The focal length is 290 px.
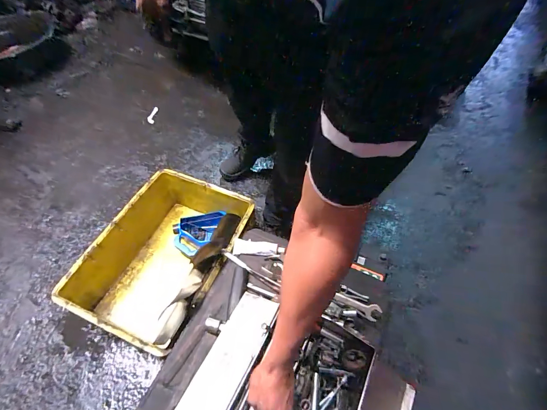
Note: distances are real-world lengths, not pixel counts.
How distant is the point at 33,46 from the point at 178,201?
1849mm

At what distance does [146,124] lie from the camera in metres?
1.592

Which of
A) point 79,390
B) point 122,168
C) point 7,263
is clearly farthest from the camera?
point 122,168

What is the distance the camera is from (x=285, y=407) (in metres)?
0.468

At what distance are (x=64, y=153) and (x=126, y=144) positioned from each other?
30.7 centimetres

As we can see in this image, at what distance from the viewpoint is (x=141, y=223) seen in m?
1.092

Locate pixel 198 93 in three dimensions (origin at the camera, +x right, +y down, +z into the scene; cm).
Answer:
(-43.1, -63.8, 168.3)

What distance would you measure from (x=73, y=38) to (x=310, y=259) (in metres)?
2.663

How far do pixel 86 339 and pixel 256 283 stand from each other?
2.224ft

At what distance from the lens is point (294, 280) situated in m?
0.392

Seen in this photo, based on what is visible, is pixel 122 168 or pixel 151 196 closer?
pixel 151 196

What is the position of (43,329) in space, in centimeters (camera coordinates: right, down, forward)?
(-78.1, 42.3, 100.1)

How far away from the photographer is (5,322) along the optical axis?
101.2 cm

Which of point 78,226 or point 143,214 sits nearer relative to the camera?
point 143,214

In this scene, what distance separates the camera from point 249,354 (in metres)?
0.645

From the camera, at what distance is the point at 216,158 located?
1.434 metres

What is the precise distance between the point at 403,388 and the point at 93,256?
0.950 meters

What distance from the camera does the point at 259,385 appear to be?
0.473 m

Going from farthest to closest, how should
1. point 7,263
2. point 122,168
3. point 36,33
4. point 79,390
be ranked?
1. point 36,33
2. point 122,168
3. point 7,263
4. point 79,390

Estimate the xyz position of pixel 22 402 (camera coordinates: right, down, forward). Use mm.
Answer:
(-750, 591, 881)

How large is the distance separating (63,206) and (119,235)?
1.568ft

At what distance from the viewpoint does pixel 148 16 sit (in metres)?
1.922

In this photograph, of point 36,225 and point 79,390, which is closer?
point 79,390
